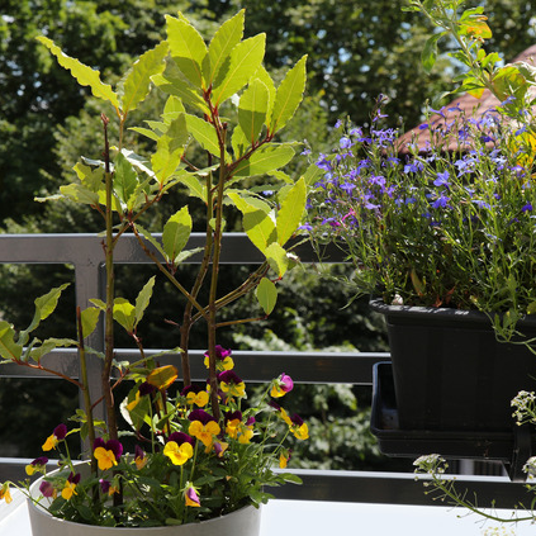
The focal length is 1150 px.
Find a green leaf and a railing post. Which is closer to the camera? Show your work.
Green leaf: at (82, 74), depth: about 101.7 cm
Railing post: at (98, 338), depth: about 166.3 cm
Comparison: 101.7 < 166.3
Answer: green leaf
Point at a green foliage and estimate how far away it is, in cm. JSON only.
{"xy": [126, 188], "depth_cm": 107.8}
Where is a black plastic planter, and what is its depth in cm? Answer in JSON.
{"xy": [484, 380], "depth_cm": 109.5}
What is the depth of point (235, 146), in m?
1.06
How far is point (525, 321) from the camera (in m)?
1.06
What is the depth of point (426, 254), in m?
1.15
